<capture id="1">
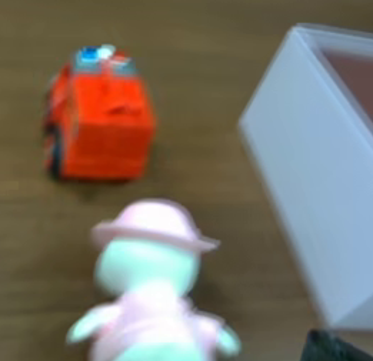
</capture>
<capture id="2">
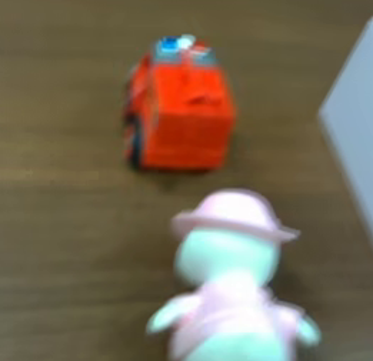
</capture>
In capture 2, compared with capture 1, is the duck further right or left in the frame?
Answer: right
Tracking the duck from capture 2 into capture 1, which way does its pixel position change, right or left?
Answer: left
